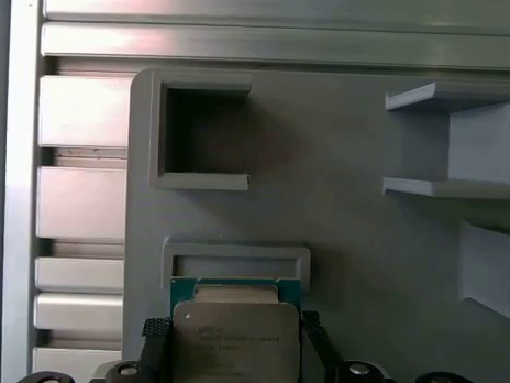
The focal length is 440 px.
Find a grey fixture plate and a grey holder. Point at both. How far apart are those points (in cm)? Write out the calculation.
Grey fixture plate: pixel (317, 141), depth ≈ 18.3 cm
Grey holder: pixel (466, 130), depth ≈ 17.1 cm
Difference in the image plane ≈ 5.7 cm
Depth difference = 18.3 - 17.1 = 1.2 cm
Distance = √(difference in the image plane² + depth difference²) = √(5.7² + 1.2²) = 5.8 cm
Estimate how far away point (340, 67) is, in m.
0.19
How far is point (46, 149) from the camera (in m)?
0.20
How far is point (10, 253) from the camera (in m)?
0.19
